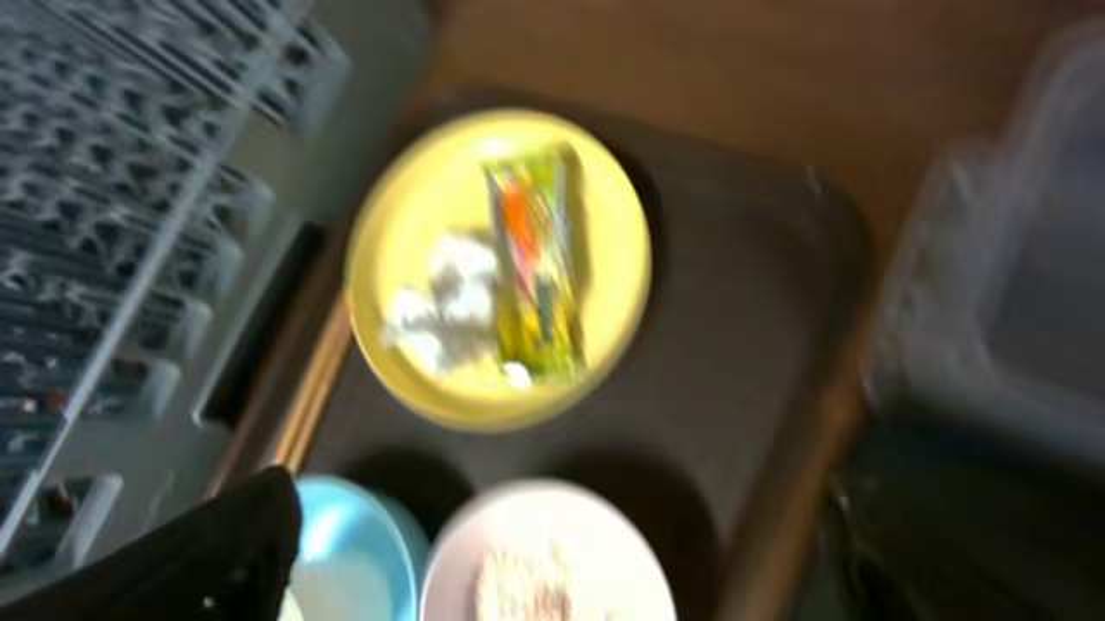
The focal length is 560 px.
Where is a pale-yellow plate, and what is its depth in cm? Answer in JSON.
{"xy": [427, 199], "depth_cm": 36.2}
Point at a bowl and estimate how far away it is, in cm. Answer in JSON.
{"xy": [527, 514], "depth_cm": 29.2}
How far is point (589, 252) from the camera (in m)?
0.317
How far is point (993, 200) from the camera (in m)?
0.206
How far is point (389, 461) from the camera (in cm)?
33.7
